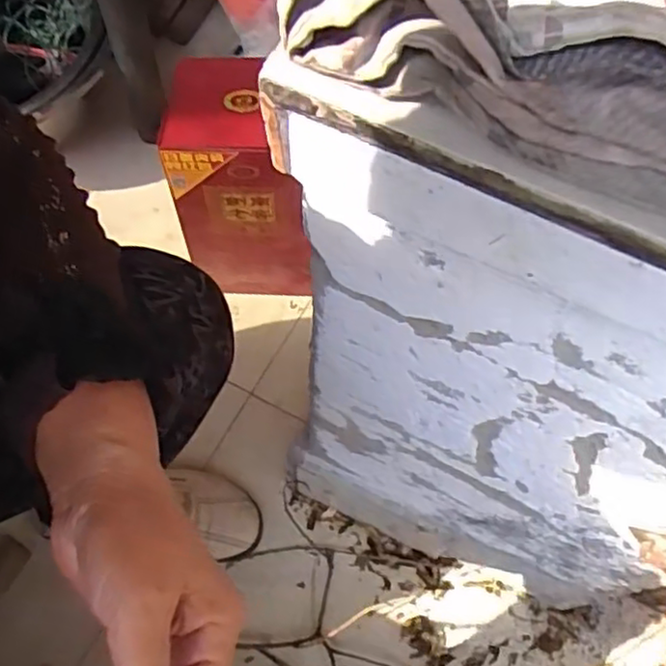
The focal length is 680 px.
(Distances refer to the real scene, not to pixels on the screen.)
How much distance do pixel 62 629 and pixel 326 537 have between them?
0.292m

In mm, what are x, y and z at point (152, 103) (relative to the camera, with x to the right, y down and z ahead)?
(-249, -316, 939)

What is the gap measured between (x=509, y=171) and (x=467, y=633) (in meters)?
0.624

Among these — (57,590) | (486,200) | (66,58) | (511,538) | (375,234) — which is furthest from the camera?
(66,58)

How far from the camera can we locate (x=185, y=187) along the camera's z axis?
2.285ft

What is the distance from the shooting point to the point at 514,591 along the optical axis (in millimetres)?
734

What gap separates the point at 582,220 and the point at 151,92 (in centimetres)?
83.2

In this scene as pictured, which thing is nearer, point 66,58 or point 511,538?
point 511,538

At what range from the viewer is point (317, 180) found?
10.91 inches

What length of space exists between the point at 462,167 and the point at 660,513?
0.271 meters

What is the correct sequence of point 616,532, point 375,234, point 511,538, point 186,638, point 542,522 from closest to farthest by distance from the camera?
point 186,638 → point 375,234 → point 616,532 → point 542,522 → point 511,538

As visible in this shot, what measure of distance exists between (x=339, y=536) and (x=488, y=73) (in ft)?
2.073

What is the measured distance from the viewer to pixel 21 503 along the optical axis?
1.560ft

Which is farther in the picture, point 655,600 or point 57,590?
point 57,590

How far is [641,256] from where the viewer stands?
0.220 meters

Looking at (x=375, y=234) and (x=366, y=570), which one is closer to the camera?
(x=375, y=234)

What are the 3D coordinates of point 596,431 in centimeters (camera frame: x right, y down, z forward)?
(13.6, 5.1, 35.0)

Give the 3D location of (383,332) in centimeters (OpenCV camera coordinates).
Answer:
(2.8, 0.0, 37.3)

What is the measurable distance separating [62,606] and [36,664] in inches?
2.32

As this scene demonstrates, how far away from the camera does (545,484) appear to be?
1.443 feet

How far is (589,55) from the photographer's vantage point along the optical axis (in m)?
0.197

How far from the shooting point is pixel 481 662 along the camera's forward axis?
2.298 feet

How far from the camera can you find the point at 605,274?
0.235 metres
